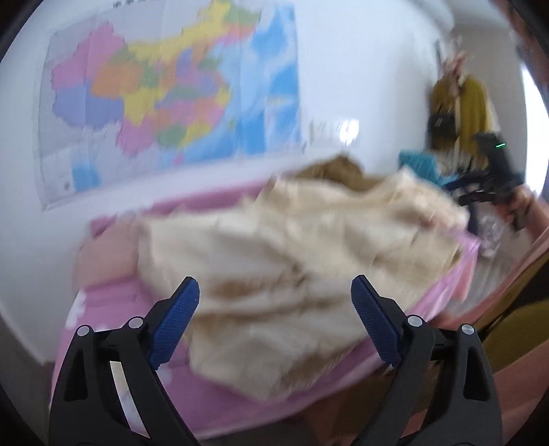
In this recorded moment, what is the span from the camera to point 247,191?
0.65 meters

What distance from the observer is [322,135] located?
71.4 centimetres

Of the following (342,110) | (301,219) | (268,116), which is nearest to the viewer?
(301,219)

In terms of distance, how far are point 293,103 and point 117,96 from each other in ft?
1.81

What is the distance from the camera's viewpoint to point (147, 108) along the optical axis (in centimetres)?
44.3

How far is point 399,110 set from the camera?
0.86 m

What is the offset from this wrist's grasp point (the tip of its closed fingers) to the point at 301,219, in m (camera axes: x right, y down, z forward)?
(0.055, -0.039, 0.298)

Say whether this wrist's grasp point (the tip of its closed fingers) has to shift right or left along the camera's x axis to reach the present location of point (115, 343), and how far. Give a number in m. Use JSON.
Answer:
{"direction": "left", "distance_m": 0.056}

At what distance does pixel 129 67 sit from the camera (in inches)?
14.32

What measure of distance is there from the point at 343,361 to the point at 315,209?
33.7 centimetres

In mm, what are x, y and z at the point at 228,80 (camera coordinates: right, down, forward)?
(-136, -413, 511)

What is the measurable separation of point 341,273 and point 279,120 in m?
0.52

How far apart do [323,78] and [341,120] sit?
18.6 cm

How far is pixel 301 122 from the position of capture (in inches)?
26.11

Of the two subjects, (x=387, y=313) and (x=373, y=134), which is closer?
(x=387, y=313)

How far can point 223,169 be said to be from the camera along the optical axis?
0.61 meters

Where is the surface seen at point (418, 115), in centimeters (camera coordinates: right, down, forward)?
(86.8, -64.3, 94.1)

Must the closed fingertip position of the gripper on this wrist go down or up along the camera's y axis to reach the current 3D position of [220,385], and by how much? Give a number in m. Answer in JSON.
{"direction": "down", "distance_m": 0.143}

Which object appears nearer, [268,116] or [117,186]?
[117,186]

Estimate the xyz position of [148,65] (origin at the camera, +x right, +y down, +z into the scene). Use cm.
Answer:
(-35.0, -43.5, 38.9)

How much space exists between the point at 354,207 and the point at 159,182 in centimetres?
52.9

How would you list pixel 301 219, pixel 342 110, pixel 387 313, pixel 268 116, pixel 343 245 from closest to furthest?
pixel 387 313, pixel 343 245, pixel 301 219, pixel 268 116, pixel 342 110

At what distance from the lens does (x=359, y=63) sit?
670mm

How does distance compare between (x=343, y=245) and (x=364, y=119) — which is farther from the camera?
(x=364, y=119)

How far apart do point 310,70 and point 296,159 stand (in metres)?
0.34

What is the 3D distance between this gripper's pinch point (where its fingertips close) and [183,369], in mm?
184

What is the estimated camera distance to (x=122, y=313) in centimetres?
25.3
